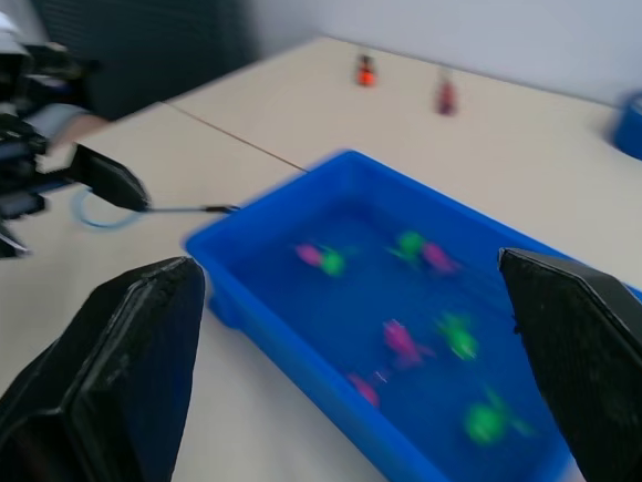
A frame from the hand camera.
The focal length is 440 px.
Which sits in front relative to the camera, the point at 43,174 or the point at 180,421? point at 180,421
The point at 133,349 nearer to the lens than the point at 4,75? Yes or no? yes
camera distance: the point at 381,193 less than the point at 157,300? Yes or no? no
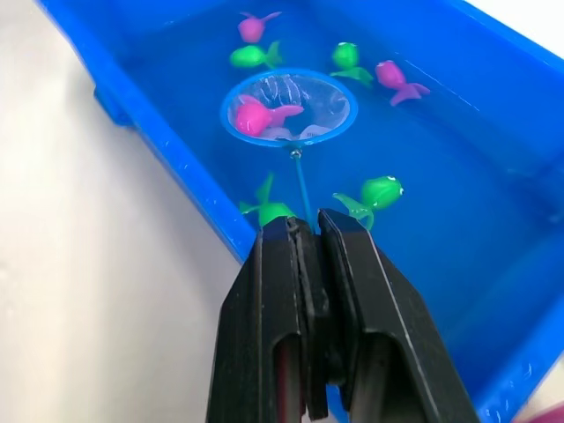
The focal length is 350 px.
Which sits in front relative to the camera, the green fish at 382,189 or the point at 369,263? point at 369,263
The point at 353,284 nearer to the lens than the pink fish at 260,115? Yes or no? yes
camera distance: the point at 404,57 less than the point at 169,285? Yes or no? no
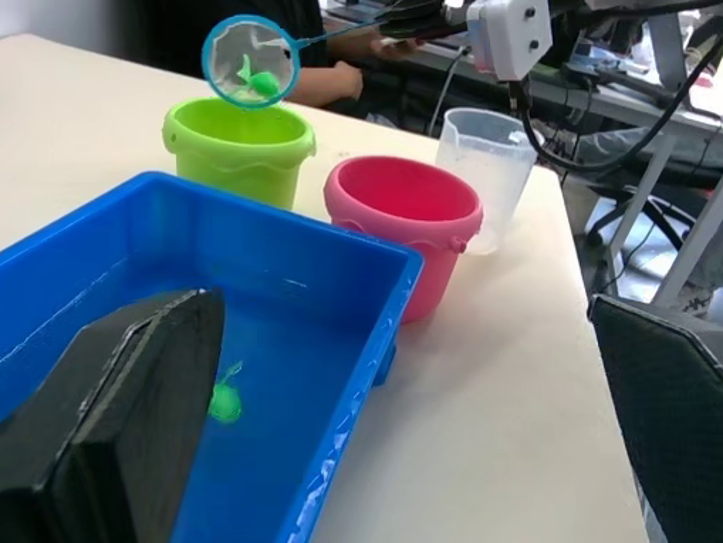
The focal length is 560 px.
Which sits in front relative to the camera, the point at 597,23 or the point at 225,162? point at 597,23
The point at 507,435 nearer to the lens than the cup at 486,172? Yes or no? yes
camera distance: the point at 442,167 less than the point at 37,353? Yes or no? no
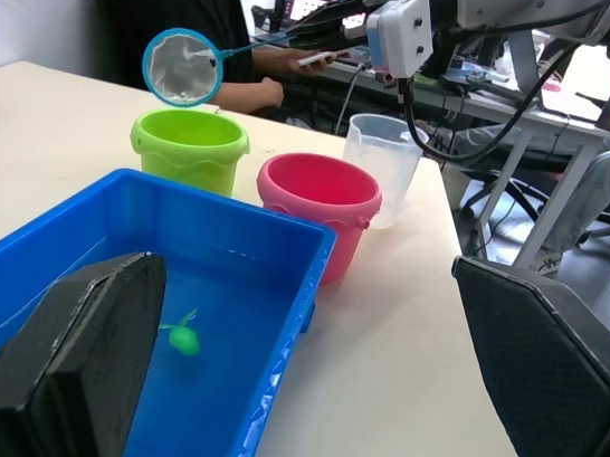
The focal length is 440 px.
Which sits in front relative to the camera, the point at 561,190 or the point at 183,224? point at 183,224
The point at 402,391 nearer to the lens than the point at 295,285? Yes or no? yes
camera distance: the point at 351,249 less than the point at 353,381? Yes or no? no
